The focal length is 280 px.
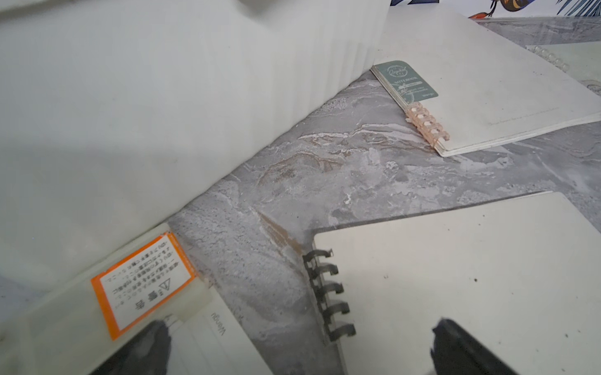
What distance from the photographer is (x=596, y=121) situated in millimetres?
258

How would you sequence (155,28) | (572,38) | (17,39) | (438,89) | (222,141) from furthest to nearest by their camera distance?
1. (572,38)
2. (438,89)
3. (222,141)
4. (155,28)
5. (17,39)

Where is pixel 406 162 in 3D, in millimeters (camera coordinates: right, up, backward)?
(84, 19, -219)

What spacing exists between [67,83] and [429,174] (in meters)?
0.214

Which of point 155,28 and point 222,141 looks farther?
point 222,141

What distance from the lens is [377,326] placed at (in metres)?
0.146

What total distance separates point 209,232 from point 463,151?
0.670 feet

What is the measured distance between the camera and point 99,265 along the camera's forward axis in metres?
0.145

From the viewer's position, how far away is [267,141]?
20.6cm

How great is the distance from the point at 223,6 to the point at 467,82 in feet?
0.858

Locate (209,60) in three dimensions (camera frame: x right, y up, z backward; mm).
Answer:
(-42, 56, -129)

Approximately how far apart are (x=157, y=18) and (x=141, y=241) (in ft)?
0.345

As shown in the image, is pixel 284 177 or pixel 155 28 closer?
pixel 155 28

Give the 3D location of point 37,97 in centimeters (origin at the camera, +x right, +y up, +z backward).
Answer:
(-8.5, 2.7, -9.0)

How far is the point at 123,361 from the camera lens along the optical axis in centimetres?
7.6

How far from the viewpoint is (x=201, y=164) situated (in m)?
0.165

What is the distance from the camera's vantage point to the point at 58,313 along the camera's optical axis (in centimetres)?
13.1

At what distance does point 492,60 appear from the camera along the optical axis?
0.309 m

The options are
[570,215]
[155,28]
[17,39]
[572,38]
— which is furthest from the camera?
[572,38]

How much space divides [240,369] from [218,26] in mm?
149

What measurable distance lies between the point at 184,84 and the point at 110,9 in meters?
0.039

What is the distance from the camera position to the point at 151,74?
4.44 inches
